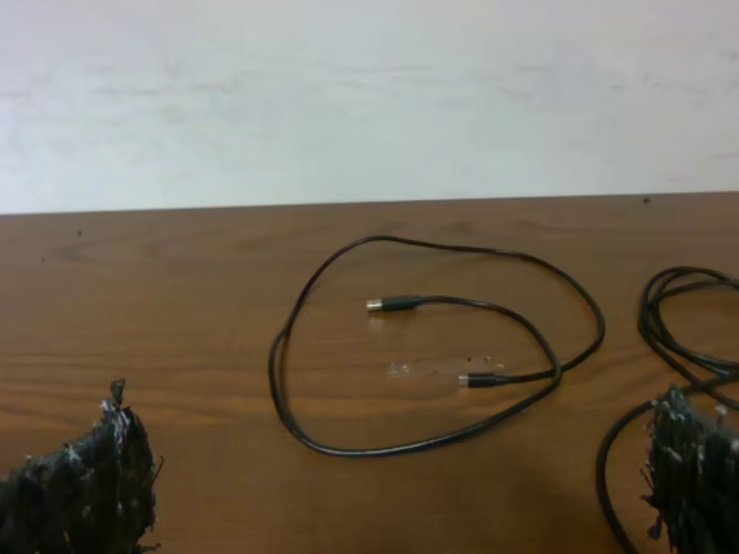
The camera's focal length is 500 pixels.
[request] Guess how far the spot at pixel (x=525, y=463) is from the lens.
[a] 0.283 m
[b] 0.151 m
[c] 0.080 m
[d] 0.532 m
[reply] a
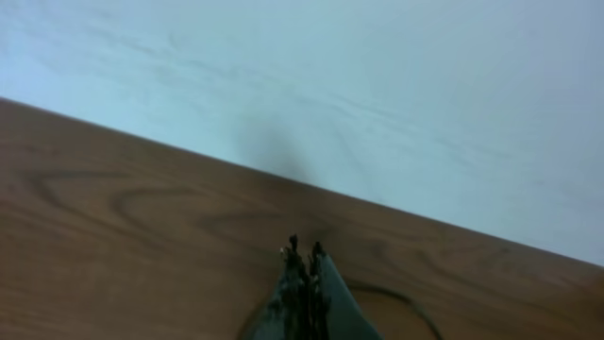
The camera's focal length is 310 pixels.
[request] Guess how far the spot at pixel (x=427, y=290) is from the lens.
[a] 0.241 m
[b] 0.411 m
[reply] b
